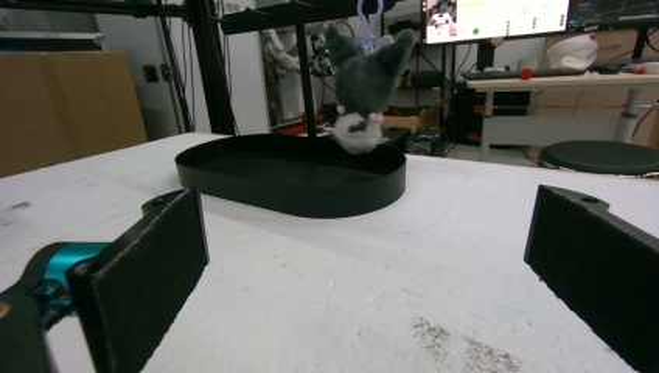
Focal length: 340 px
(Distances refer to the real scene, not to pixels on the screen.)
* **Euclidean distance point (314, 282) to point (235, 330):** 5.6 cm.
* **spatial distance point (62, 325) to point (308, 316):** 14.4 cm.
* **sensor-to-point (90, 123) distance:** 181.4 cm.
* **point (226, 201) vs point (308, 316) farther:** Point (226, 201).
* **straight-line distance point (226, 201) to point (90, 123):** 191.4 cm.
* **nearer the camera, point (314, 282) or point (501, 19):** Point (314, 282).
